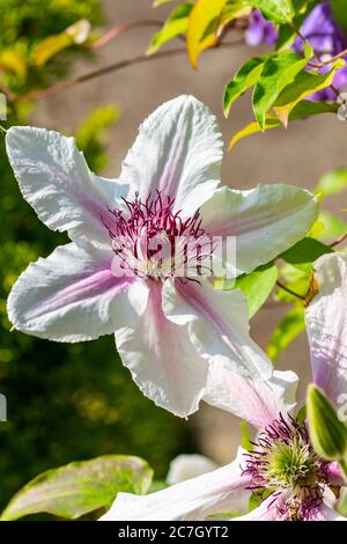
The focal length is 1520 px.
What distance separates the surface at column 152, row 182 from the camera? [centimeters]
~62.2 centimeters
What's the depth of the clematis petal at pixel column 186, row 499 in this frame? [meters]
~0.601 meters
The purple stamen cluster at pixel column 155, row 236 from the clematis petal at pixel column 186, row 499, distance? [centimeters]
~10.6 centimeters
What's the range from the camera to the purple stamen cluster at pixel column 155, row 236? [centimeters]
~61.4 centimeters
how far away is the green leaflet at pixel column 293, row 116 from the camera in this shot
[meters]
~0.672 meters
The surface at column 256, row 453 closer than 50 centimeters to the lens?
no
